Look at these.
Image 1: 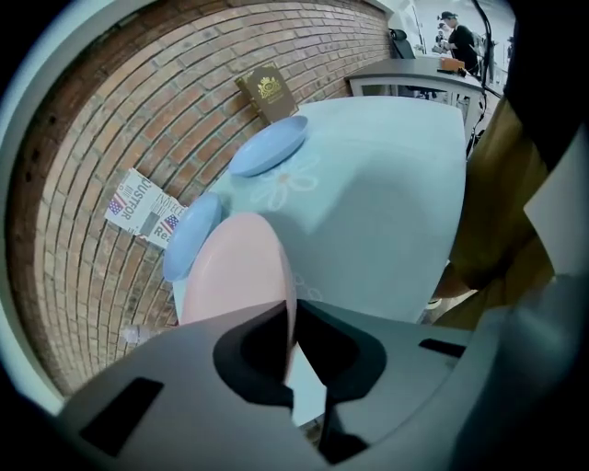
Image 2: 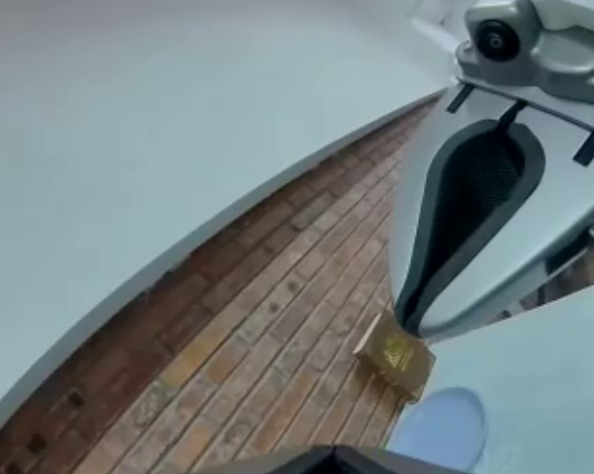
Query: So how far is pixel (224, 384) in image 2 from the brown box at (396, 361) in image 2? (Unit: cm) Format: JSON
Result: {"estimate_cm": 44.7}
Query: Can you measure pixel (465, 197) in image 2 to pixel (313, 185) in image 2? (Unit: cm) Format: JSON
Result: {"estimate_cm": 97.6}
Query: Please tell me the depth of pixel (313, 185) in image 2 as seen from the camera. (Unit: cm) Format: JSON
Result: {"estimate_cm": 108.1}
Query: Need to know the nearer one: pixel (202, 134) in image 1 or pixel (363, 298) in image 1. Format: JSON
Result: {"estimate": "pixel (363, 298) in image 1"}
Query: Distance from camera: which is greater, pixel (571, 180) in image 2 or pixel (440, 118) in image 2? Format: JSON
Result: {"estimate": "pixel (440, 118) in image 2"}
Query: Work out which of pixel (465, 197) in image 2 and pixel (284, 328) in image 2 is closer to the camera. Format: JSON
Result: {"estimate": "pixel (465, 197) in image 2"}
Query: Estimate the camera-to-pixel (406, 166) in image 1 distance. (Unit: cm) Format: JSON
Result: {"estimate_cm": 16.3}
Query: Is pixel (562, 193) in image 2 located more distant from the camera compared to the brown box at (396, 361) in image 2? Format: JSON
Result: {"estimate": false}
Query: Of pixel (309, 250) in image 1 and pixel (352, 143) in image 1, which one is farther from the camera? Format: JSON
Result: {"estimate": "pixel (352, 143) in image 1"}
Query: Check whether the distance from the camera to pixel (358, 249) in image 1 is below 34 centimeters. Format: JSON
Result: {"estimate": true}
